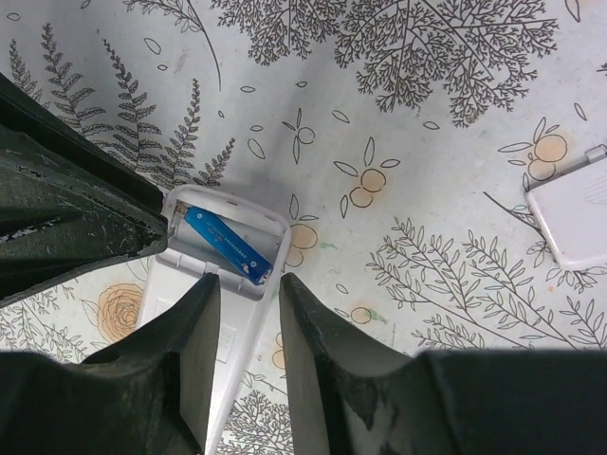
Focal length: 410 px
how far is the blue battery in front of gripper along the direction its pointing
I need it in m. approx. 0.019 m
Looking at the gripper, is the blue battery off to its left or its right? left
